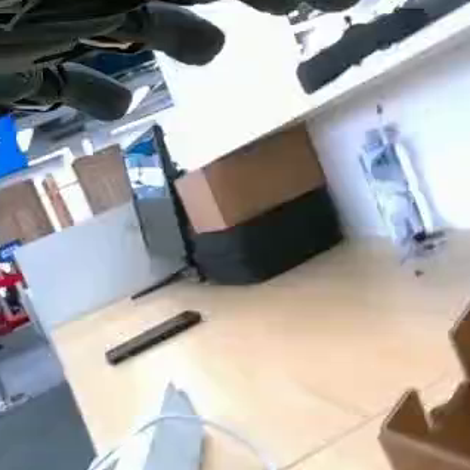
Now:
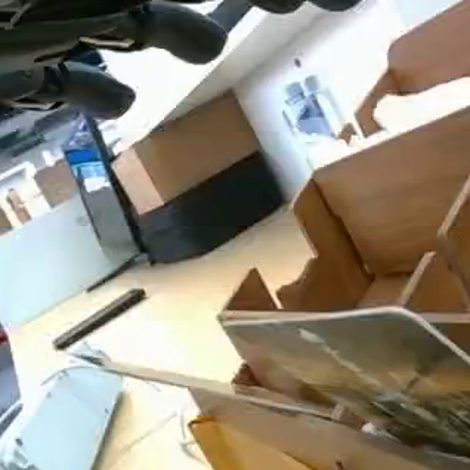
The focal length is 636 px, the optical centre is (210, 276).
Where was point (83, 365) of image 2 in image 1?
[178, 416]
